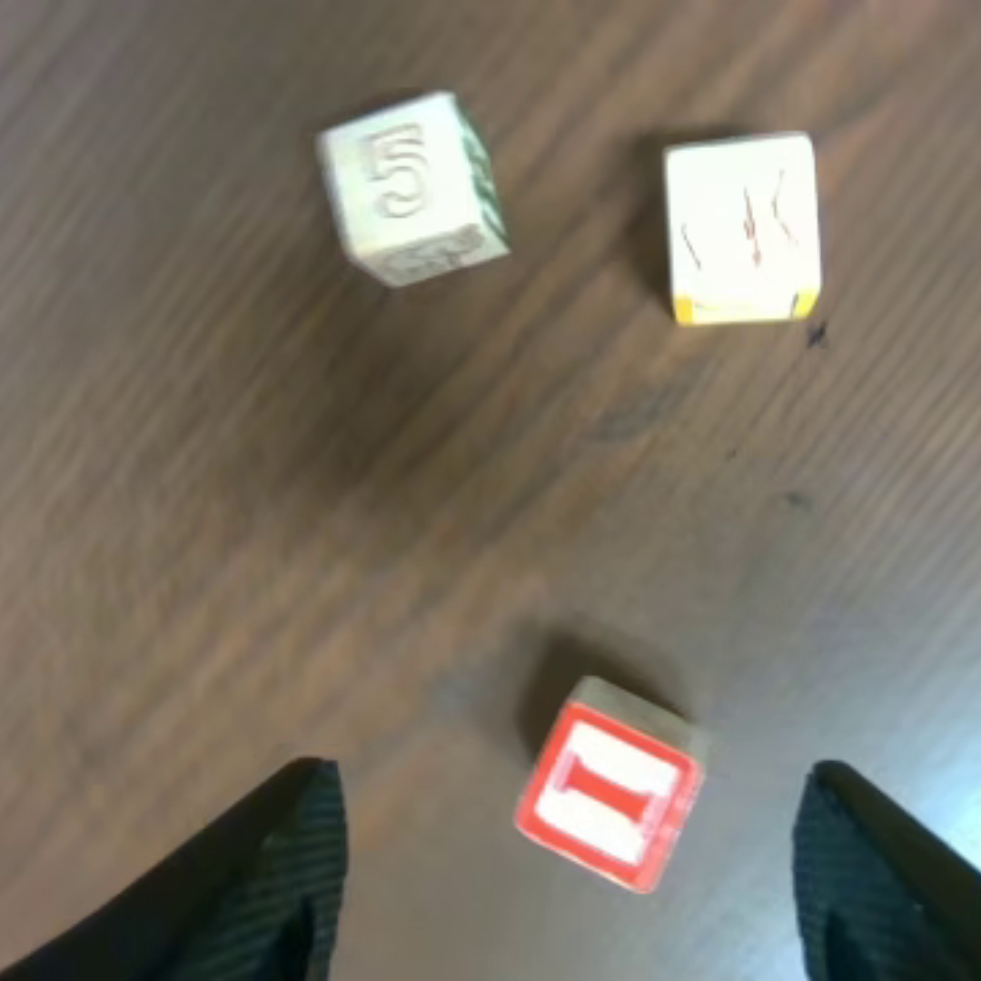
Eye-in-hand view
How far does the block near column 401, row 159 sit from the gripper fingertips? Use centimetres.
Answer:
14.6 centimetres, roughly.
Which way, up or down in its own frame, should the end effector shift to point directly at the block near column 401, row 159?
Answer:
It's up.
